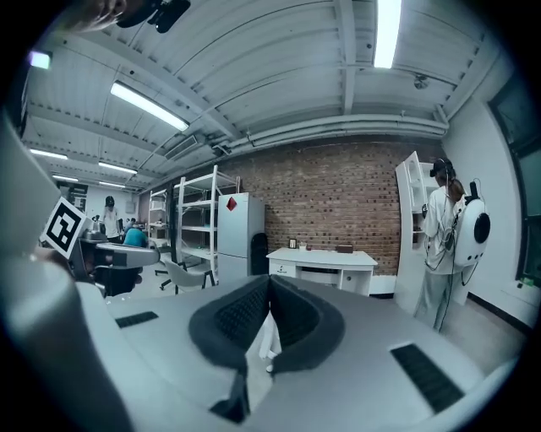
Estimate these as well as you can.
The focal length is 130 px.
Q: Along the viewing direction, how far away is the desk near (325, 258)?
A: 130.5 centimeters
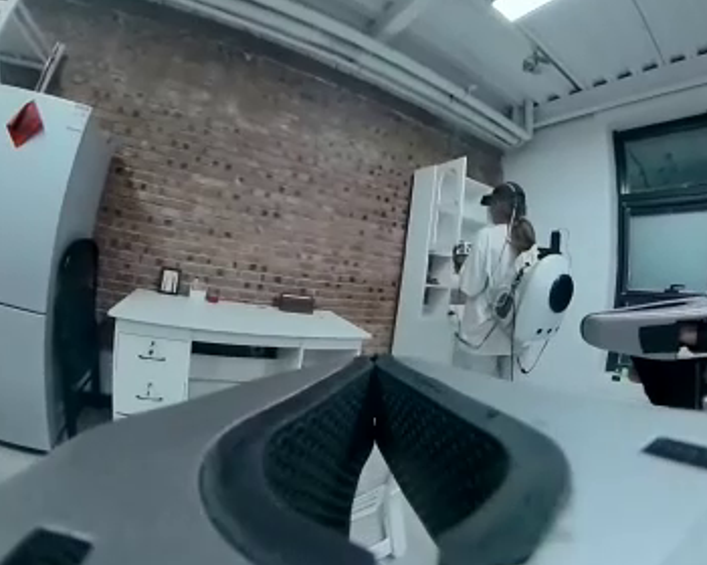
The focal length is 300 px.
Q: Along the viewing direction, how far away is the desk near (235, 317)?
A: 147.2 centimeters
